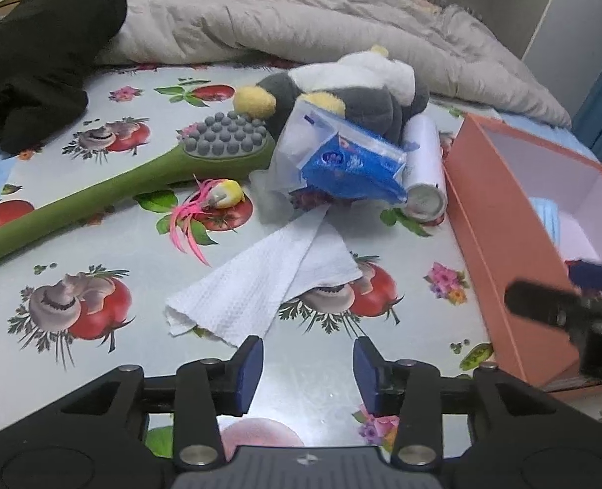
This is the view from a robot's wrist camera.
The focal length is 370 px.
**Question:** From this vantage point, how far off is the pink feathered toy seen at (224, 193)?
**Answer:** 37.6 cm

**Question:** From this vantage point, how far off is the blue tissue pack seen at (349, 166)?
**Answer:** 33.3 cm

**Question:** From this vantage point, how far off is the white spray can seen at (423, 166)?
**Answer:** 42.7 cm

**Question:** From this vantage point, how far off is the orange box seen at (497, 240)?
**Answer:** 34.7 cm

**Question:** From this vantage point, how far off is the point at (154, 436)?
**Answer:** 22.4 cm

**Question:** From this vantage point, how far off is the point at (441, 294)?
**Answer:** 36.5 cm

